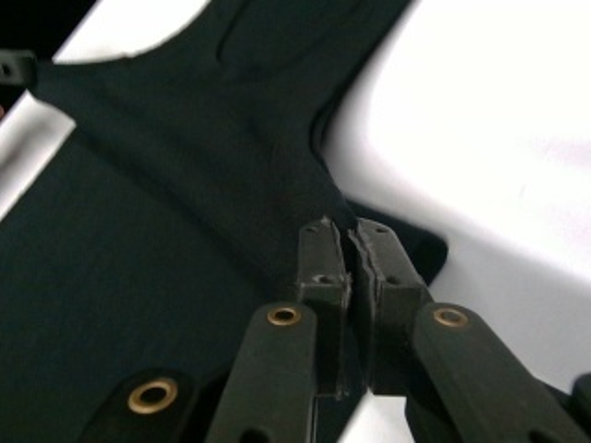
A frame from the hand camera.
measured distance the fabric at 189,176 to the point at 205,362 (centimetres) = 11.1
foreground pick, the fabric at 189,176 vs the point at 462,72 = point at 462,72
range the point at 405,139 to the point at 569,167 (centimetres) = 6.3
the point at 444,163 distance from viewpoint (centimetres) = 16.0
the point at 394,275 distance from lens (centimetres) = 7.9
